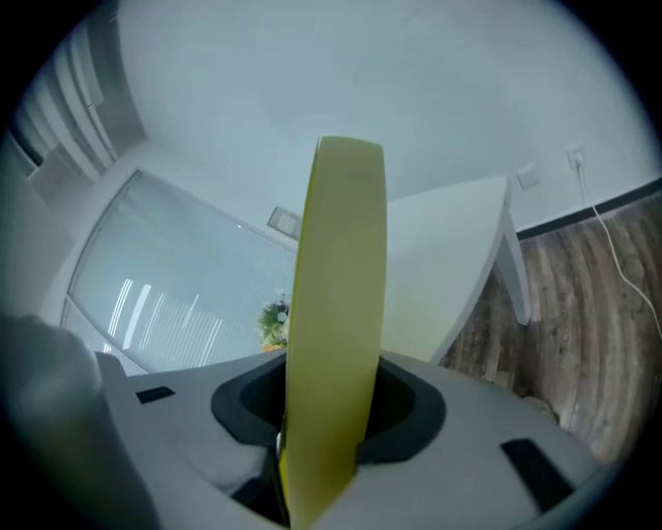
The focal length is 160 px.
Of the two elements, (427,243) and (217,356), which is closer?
(427,243)

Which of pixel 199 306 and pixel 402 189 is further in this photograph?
pixel 199 306

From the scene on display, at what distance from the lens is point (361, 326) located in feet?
0.251

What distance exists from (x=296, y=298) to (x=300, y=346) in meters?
0.025

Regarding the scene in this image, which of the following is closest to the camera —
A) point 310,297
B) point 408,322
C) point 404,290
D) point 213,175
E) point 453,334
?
point 310,297

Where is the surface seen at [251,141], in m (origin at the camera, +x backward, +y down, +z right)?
(-0.656, -0.664, -0.427)

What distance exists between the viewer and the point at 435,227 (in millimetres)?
242

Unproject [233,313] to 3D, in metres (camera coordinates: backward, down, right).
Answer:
(-0.811, 0.286, -0.578)

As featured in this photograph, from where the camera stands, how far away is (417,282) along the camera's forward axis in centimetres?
23.7

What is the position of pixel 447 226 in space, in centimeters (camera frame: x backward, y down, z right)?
(-22.0, -6.4, 19.2)

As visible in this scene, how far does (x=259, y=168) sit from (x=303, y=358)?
3.510 feet

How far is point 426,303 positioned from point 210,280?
104.0 centimetres

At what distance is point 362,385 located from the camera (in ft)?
0.239

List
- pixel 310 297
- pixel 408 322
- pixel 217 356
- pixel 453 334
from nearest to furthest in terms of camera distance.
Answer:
pixel 310 297
pixel 453 334
pixel 408 322
pixel 217 356

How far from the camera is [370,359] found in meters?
0.075

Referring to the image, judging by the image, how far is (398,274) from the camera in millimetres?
285

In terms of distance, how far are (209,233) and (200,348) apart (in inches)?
27.41

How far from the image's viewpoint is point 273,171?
0.809m

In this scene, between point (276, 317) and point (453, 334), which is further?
point (276, 317)

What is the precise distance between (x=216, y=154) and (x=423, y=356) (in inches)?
54.95

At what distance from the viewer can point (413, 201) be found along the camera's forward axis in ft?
1.077

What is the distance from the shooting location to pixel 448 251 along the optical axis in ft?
0.669

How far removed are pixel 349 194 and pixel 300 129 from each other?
74.1 cm
